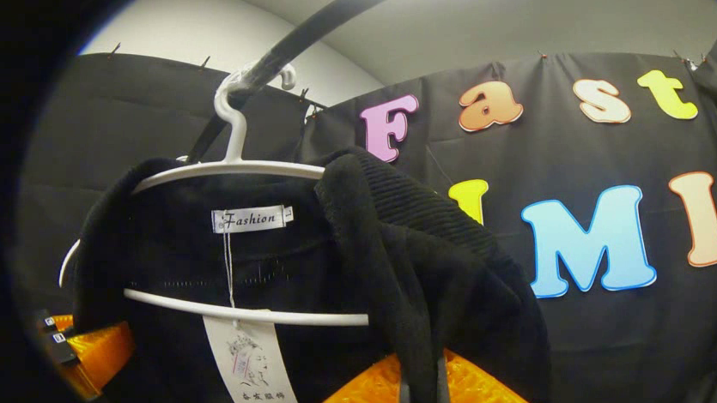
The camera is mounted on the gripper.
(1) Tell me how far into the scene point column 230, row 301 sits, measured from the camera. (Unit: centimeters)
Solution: 14.9
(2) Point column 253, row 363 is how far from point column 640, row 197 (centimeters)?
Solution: 82.4
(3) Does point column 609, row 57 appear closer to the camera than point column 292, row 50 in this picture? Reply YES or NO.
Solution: NO
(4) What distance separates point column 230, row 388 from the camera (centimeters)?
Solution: 13.1
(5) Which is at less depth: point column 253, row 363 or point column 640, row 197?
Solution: point column 253, row 363
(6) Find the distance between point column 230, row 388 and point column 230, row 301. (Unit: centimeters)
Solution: 7.4
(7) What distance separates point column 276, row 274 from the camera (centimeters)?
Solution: 16.1
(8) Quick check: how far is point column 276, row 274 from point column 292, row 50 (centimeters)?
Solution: 15.8
